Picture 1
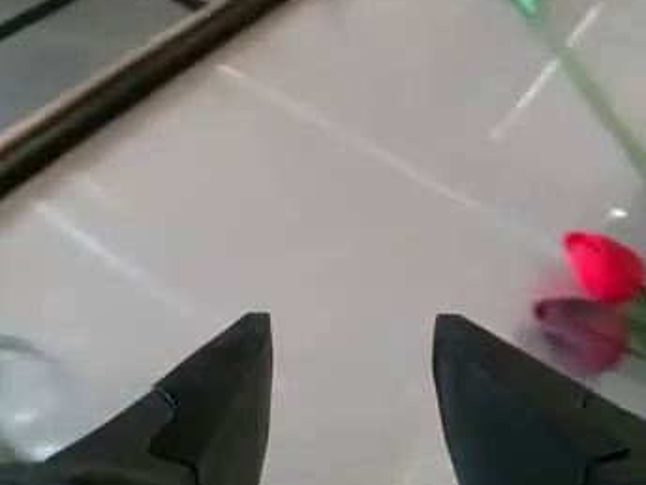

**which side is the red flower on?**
right

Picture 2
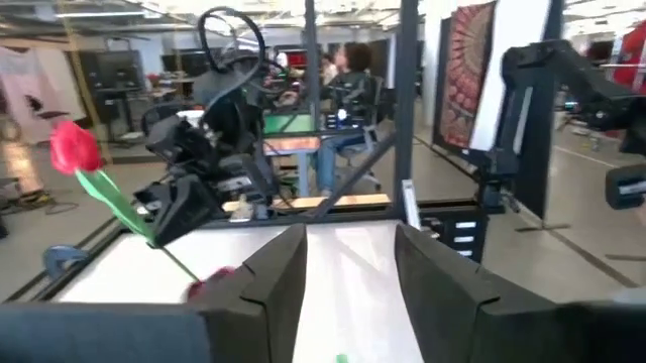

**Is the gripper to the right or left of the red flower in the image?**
right

